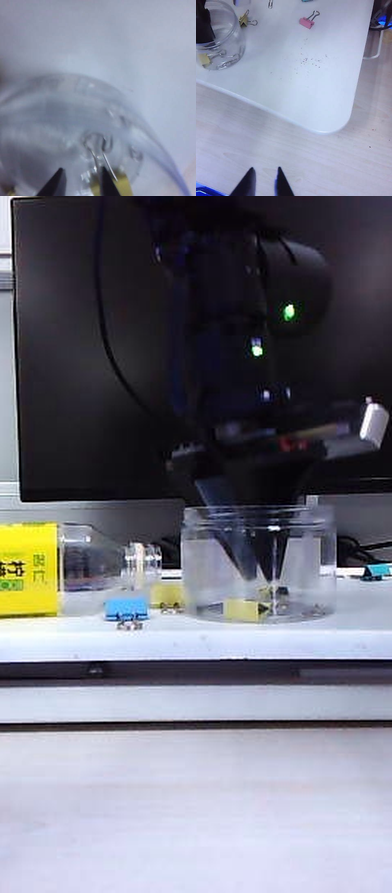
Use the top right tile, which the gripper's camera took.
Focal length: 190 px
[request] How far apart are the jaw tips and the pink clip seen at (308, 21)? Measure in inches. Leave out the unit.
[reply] 13.3
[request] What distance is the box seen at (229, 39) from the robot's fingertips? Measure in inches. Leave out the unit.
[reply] 10.9
